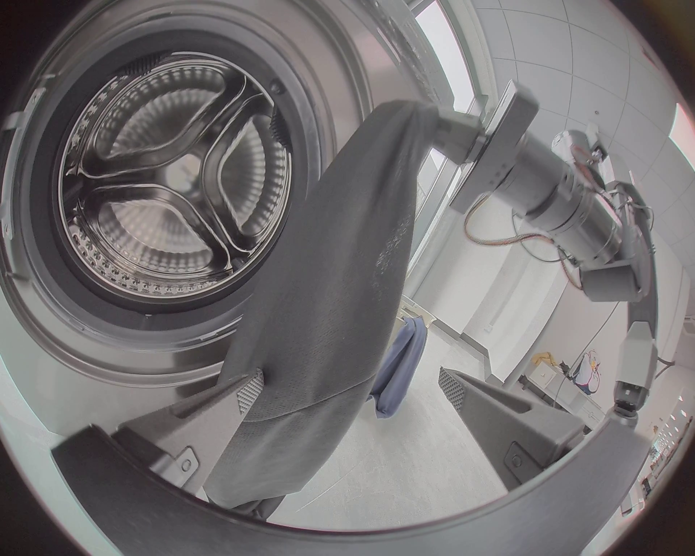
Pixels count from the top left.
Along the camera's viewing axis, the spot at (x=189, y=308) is 193 mm out.
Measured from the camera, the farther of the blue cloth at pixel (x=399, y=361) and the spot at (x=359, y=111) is the blue cloth at pixel (x=399, y=361).
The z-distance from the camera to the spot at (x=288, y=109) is 139 mm.
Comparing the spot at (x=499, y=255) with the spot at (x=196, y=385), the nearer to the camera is the spot at (x=196, y=385).
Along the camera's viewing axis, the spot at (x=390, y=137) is 101 mm out.
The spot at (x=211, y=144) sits 278 mm from the camera.
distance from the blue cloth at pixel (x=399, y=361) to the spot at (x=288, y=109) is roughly 588 mm
